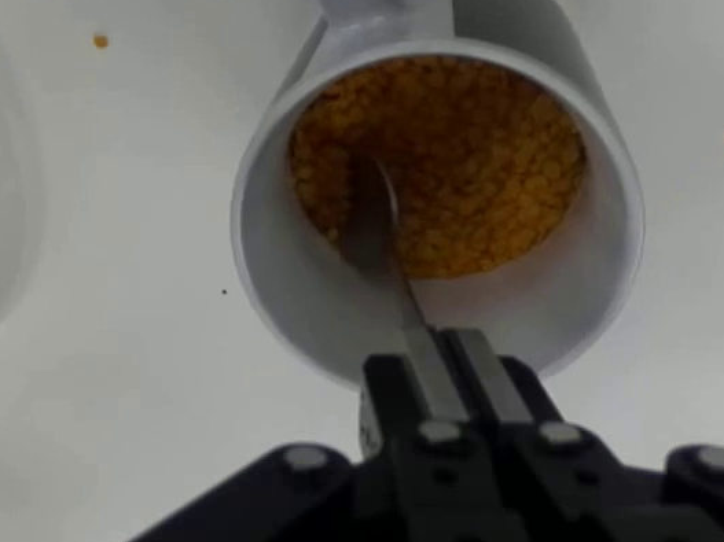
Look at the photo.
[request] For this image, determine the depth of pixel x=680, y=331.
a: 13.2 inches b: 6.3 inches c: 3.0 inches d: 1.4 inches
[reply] a: 13.2 inches
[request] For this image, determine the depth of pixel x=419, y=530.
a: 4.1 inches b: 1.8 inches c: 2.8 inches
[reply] a: 4.1 inches
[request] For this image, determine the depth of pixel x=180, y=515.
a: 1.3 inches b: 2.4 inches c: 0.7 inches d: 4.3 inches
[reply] d: 4.3 inches
